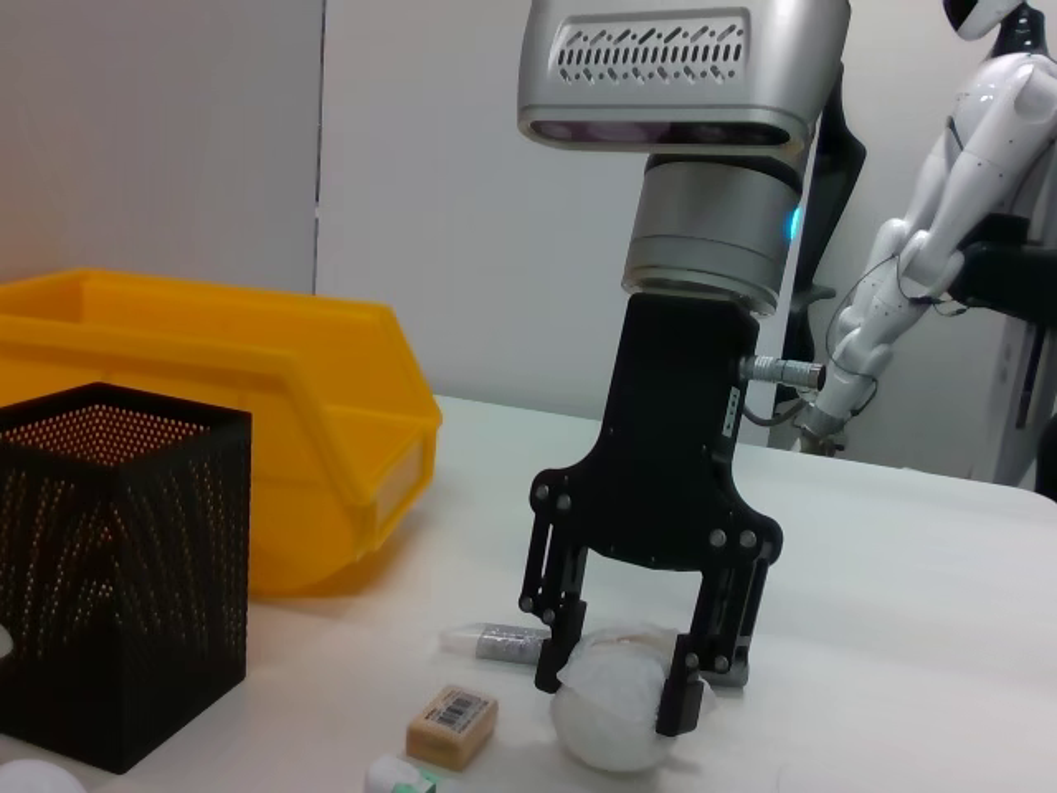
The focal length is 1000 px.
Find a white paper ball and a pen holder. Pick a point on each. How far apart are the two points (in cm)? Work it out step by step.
White paper ball: at (616, 731), depth ≈ 34.5 cm
Pen holder: at (116, 579), depth ≈ 32.0 cm
Gap across the image ≈ 17.0 cm
Depth gap = 34.5 - 32.0 = 2.5 cm
Total distance = sqrt(gap across the image^2 + depth gap^2) = sqrt(17.0^2 + 2.5^2) = 17.2 cm
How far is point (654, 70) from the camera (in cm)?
27.8
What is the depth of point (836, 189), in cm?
257.1
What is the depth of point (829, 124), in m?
2.54
